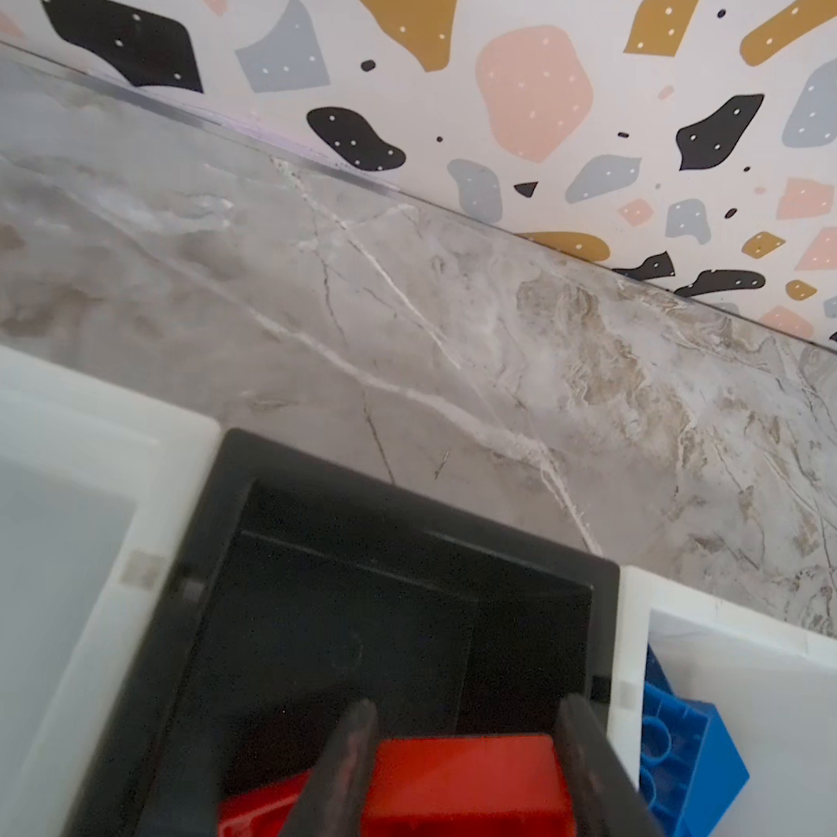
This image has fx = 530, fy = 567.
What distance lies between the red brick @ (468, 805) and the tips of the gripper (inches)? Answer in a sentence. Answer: Measured at the fingertips, my distance to the red brick @ (468, 805) is 0.7 inches.
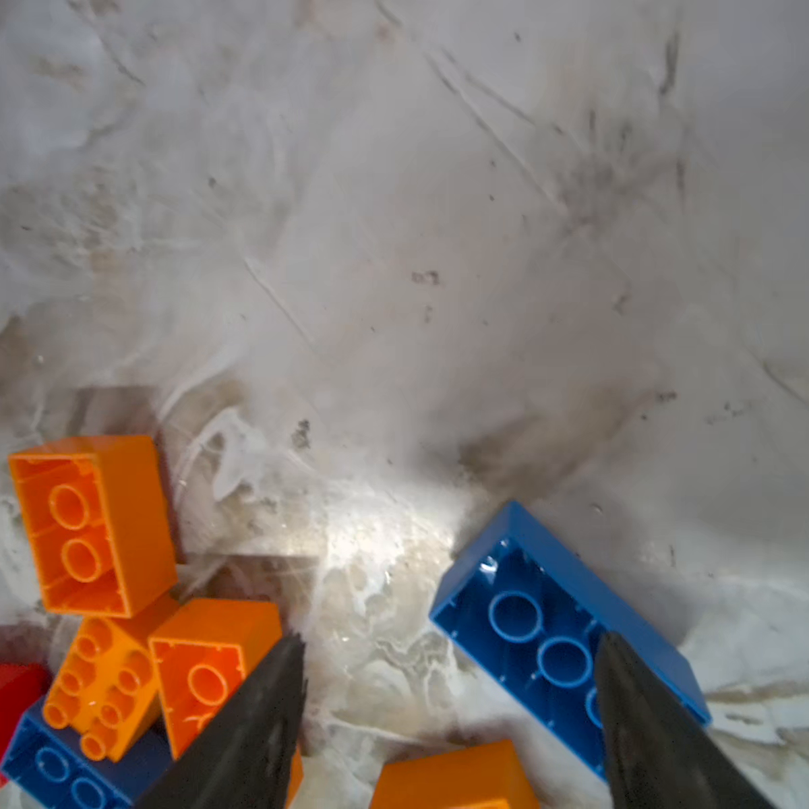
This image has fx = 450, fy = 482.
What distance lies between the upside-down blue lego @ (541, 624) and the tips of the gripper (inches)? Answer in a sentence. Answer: Measured at the fingertips, my distance to the upside-down blue lego @ (541, 624) is 1.2 inches.
